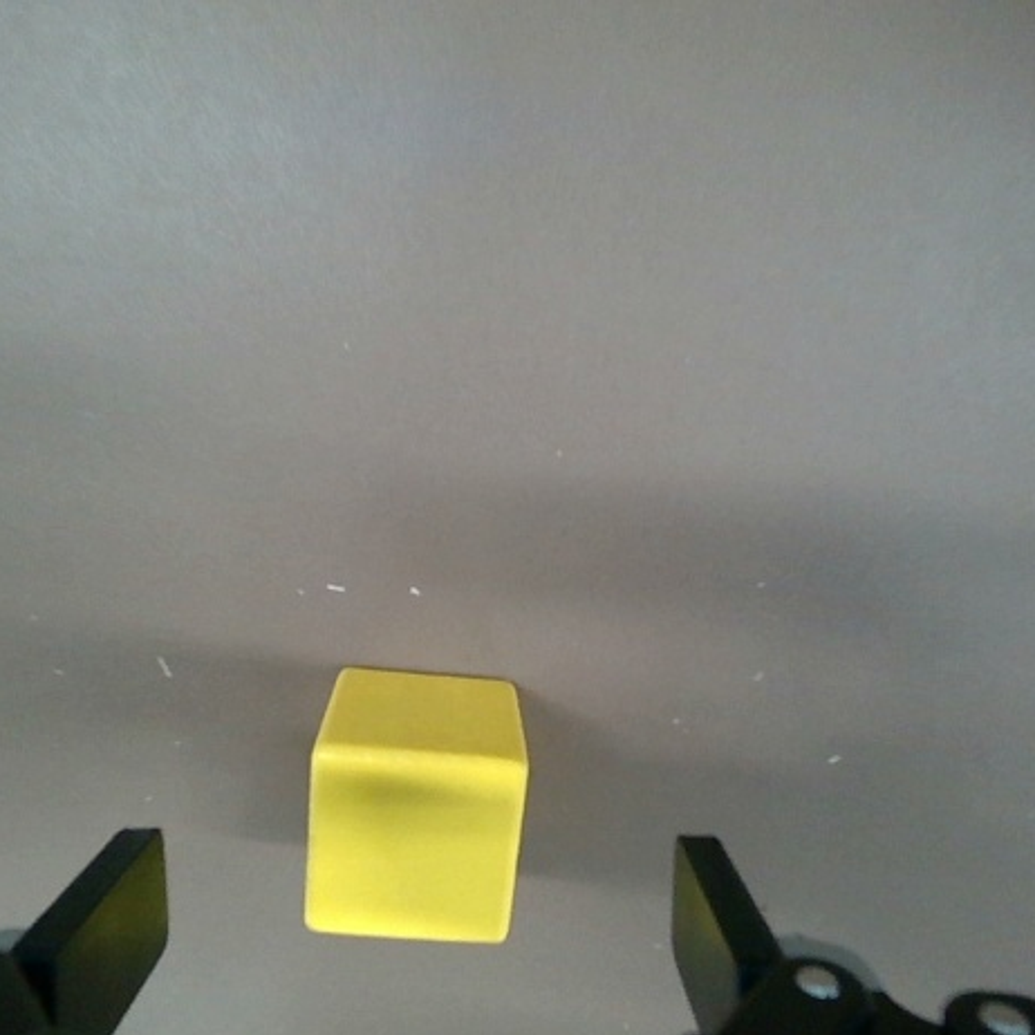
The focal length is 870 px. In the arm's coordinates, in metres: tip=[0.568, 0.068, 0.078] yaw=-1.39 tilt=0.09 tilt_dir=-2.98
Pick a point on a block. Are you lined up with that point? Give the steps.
Block: pixel (415, 807)
Where the gripper would land: (436, 765)
Offset right in the image ≈ -0.005 m
Offset up in the image ≈ -0.010 m
Image right, in the arm's axes = (cos(yaw), sin(yaw)) = (cos(-1.39), sin(-1.39)) = (0.180, -0.984)
Image up, in the arm's axes = (-sin(yaw), cos(yaw)) = (0.984, 0.180)
Move = offset right × image right + offset up × image up = -0.005 × (0.180, -0.984) + (-0.010) × (0.984, 0.180) = (-0.011, 0.003) m
Target = tip + move = (0.568, 0.068) + (-0.011, 0.003) = (0.557, 0.071) m
Length of the move = √((-0.011)² + 0.003²) = 0.011 m
Lined up (within 0.02 m)? 0.011 < 0.02, so yes
